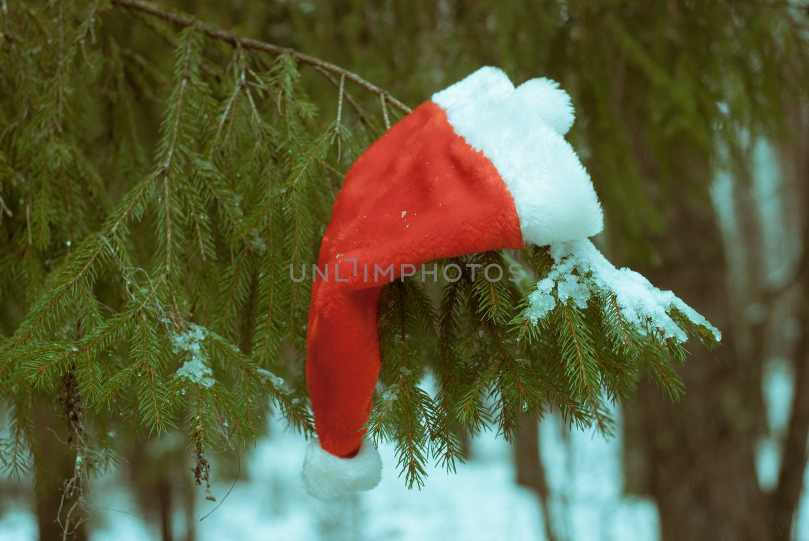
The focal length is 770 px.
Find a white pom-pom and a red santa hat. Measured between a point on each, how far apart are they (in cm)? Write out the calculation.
White pom-pom: pixel (340, 471), depth: about 63.7 cm
Red santa hat: pixel (422, 219), depth: about 57.7 cm
Gap in the image plane: about 21.5 cm
Depth gap = 63.7 - 57.7 = 6.0 cm
Total distance = sqrt(gap in the image plane^2 + depth gap^2) = sqrt(21.5^2 + 6.0^2) = 22.3 cm
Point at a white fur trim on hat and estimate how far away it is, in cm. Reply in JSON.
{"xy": [528, 151], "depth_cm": 56.3}
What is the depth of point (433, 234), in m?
0.564
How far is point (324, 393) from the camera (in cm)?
63.2
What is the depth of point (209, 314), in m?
0.666
